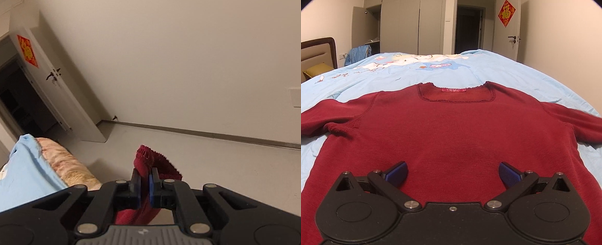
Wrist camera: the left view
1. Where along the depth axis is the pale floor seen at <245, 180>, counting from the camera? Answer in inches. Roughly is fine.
Maybe 33 in.
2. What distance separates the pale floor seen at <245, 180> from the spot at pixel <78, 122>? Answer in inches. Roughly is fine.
It's about 78 in.
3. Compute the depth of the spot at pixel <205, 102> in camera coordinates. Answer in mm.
I'd estimate 1179 mm.
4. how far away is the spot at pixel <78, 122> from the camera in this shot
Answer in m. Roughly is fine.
Maybe 2.24 m.
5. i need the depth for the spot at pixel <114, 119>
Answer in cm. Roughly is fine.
The depth is 235 cm.
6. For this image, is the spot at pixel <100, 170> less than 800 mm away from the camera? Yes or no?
No
